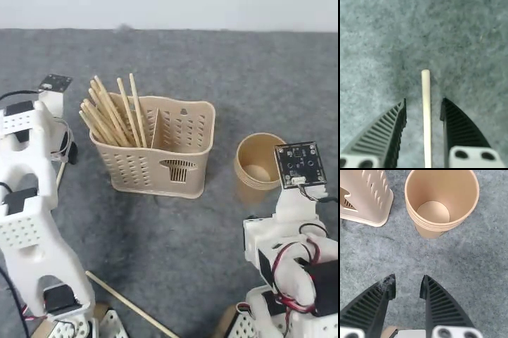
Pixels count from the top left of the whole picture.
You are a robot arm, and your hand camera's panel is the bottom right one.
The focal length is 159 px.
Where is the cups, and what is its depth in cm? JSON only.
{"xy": [442, 201], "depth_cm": 25.4}
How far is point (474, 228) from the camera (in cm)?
25.6
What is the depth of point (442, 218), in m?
0.259
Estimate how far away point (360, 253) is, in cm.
26.7
